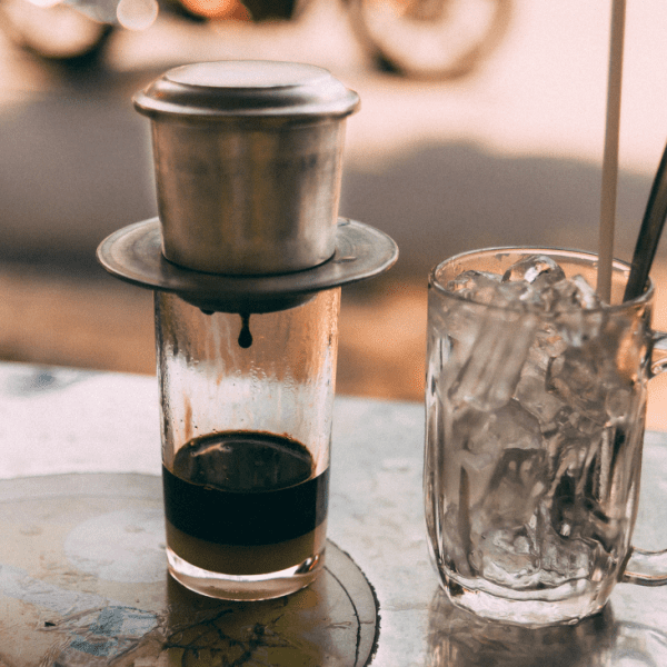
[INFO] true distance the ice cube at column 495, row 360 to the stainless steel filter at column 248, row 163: 95 mm.
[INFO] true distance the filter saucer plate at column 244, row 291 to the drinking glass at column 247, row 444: 79 mm.
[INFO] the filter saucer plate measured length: 88 mm.
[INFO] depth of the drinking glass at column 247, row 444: 441 mm.
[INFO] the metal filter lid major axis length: 64 mm.
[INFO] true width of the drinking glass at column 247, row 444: 55 mm.
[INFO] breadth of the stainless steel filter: 62 mm.
